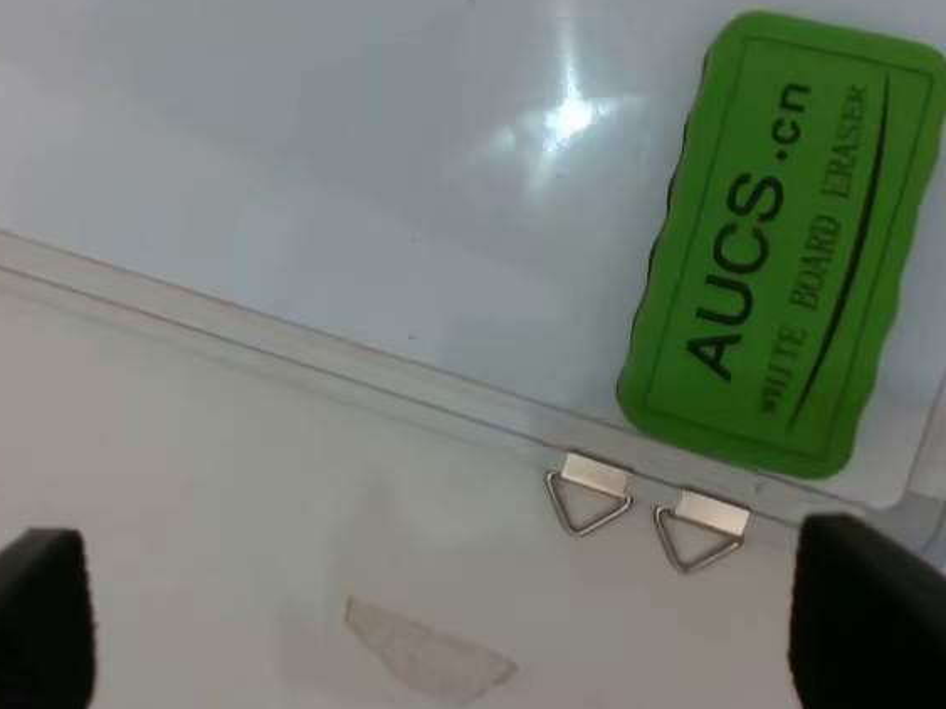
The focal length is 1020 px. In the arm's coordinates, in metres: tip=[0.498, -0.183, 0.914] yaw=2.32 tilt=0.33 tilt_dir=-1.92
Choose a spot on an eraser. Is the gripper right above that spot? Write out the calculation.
Eraser: pixel (802, 177)
Spot straight below the gripper: (494, 355)
Error right in the image: about 0.077 m
Error up in the image: about 0.051 m
Image right, in the arm's axes = (cos(yaw), sin(yaw)) = (cos(2.32), sin(2.32)) = (-0.681, 0.732)
Image up, in the arm's axes = (-sin(yaw), cos(yaw)) = (-0.732, -0.681)
Move = error right * image right + error up * image up = 0.077 * (-0.681, 0.732) + 0.051 * (-0.732, -0.681) = (-0.090, 0.022) m
Goal = tip + move = (0.498, -0.183) + (-0.090, 0.022) = (0.408, -0.161) m
Distance to move = sqrt((-0.090)^2 + 0.022^2) = 0.093 m
Lined up (within 0.02 m)? 0.093 >= 0.02, so no
